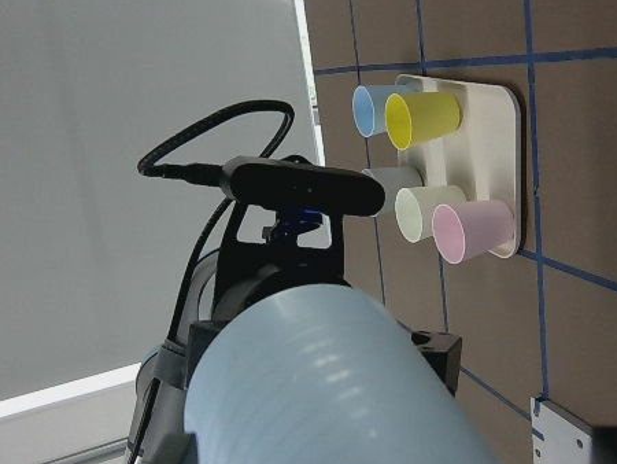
I need to know if the point at 203,299 is closer than 100cm to the camera. True or false?

True.

I need to know if the point at 565,223 is closer than 40cm to the camera. True or false?

False.

I need to know if the point at 21,365 is closer than 350cm to the camera. True or false?

True.

I need to know if the point at 273,343 is closer than 49cm to the camera. True or false?

True.

I need to know if the point at 36,273 is closer than 400cm to the camera. True or false?

True.

